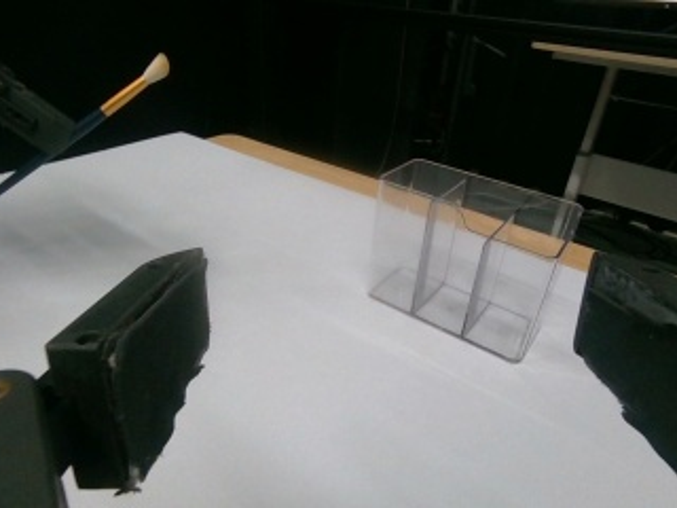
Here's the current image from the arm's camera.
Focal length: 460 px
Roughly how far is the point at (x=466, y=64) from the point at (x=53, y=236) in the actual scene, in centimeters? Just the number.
139.8
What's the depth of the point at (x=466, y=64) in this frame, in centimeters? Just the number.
148.7
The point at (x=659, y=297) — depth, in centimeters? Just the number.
7.3
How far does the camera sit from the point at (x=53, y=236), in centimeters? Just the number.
42.2
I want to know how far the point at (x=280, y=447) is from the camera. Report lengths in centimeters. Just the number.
25.0
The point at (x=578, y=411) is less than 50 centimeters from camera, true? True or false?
true
